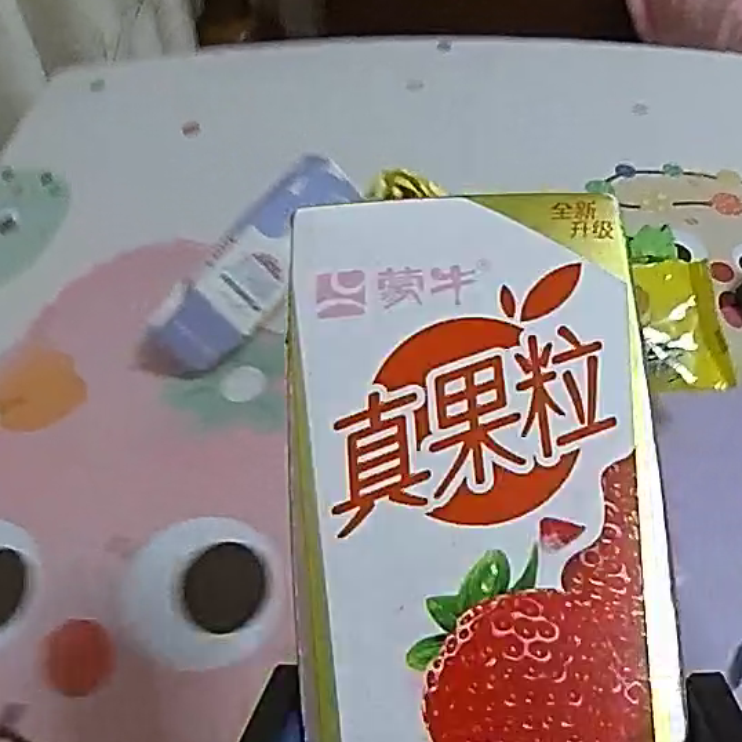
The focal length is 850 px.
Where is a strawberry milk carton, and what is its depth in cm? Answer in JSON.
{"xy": [487, 608], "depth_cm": 9.2}
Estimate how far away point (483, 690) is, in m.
0.090
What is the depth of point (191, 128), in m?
0.500
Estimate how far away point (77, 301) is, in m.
0.420
